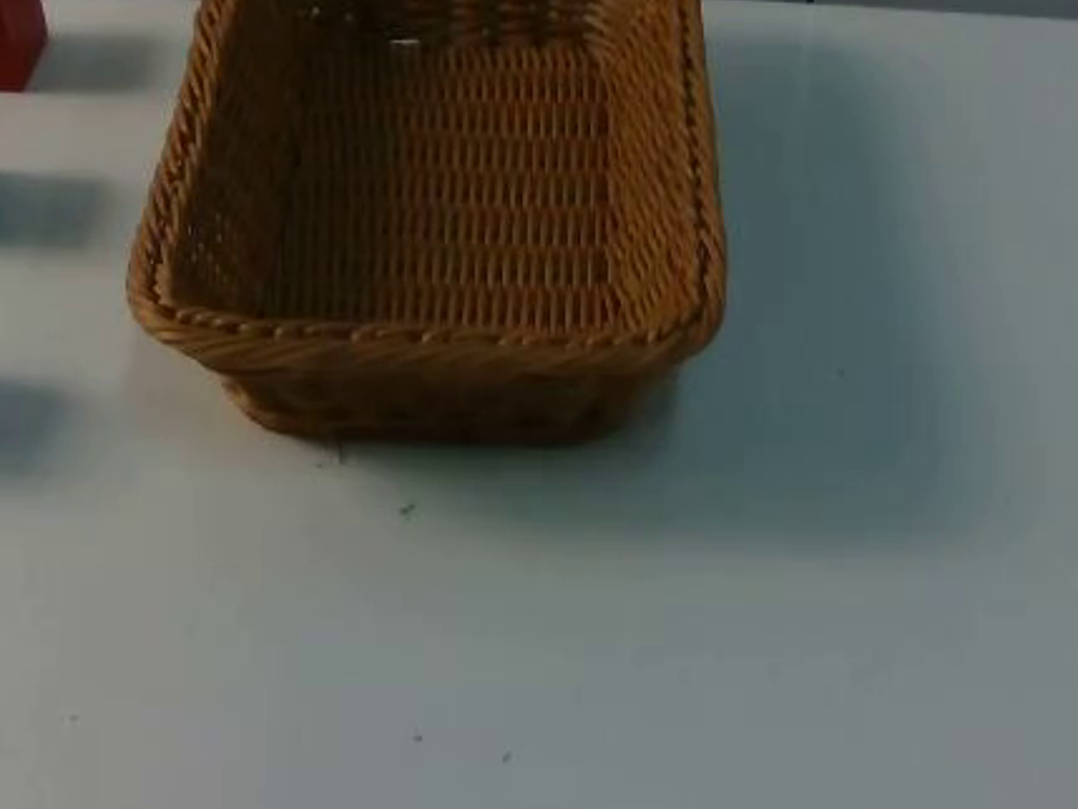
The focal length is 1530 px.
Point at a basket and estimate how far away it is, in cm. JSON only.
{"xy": [430, 224], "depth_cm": 61.5}
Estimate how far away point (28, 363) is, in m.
0.570
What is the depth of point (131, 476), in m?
0.532
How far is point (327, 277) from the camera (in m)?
0.595
